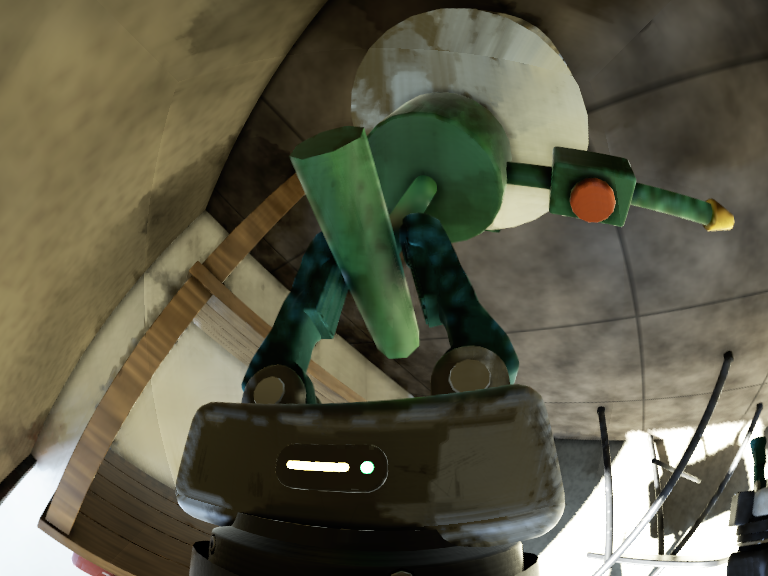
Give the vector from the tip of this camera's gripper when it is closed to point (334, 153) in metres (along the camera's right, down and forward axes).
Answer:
(-0.009, -0.015, -0.053)

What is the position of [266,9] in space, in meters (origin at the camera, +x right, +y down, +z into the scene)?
(-0.127, -0.301, 0.215)

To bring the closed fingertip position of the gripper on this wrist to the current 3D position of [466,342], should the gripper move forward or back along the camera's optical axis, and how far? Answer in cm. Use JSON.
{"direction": "back", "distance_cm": 4.9}

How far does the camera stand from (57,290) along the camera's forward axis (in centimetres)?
26.0

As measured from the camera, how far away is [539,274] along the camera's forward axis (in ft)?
1.635

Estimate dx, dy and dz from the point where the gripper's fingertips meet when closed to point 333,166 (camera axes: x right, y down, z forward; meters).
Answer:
(-0.010, -0.013, -0.051)

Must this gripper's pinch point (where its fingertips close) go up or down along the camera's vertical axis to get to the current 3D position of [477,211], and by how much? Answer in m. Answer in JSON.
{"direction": "up", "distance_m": 0.020}

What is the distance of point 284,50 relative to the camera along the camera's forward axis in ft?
1.141

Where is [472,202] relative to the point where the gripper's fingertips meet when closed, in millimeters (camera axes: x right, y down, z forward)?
(45, -23, 16)

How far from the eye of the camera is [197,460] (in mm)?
45

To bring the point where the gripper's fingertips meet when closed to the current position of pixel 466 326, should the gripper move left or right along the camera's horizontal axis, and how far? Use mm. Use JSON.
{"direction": "right", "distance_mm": 24}

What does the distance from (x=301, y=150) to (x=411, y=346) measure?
96mm

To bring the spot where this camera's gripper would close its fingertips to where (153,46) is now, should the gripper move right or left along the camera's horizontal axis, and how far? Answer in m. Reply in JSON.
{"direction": "left", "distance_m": 0.186}

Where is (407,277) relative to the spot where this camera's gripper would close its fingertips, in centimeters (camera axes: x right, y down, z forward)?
(5.5, -0.6, 55.8)

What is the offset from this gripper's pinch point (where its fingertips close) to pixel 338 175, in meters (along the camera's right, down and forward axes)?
(-0.009, -0.011, -0.049)

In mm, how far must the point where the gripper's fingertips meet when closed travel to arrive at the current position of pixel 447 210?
48

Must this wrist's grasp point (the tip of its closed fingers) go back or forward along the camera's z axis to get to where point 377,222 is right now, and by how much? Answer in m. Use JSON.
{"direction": "back", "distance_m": 0.033}

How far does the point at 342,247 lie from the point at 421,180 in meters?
0.065

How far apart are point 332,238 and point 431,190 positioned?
0.214 ft

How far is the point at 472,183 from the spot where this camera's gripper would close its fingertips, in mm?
53
